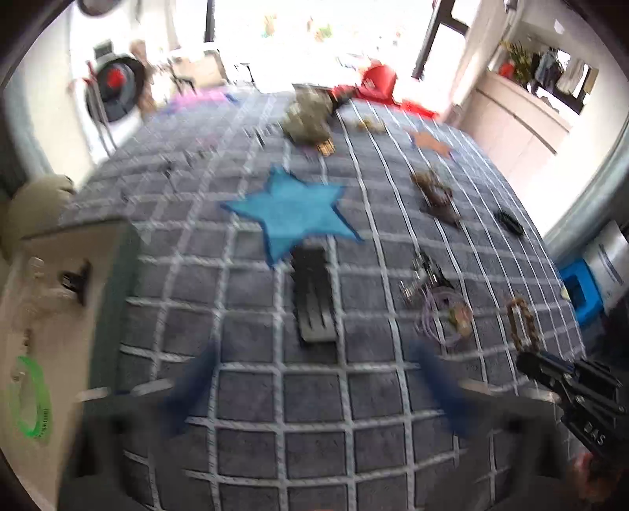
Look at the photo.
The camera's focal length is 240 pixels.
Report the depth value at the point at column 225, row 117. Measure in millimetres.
~323 millimetres
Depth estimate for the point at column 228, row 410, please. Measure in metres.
~0.125 metres
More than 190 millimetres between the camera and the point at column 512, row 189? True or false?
true
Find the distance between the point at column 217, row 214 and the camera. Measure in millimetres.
~206 millimetres
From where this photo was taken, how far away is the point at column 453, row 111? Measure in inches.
~57.1 inches
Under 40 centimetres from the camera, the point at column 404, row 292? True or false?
true
